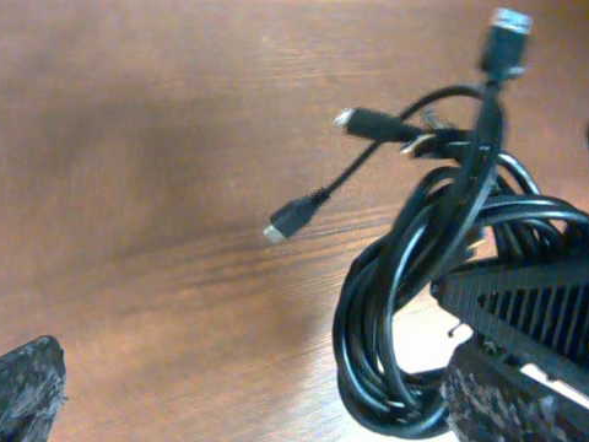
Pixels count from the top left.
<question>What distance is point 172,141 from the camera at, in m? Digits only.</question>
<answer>0.324</answer>
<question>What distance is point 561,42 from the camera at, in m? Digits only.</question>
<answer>0.634</answer>
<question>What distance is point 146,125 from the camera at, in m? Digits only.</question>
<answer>0.319</answer>
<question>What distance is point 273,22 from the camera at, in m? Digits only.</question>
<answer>0.409</answer>
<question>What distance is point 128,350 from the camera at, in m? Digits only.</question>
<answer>0.266</answer>
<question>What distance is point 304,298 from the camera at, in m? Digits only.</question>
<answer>0.332</answer>
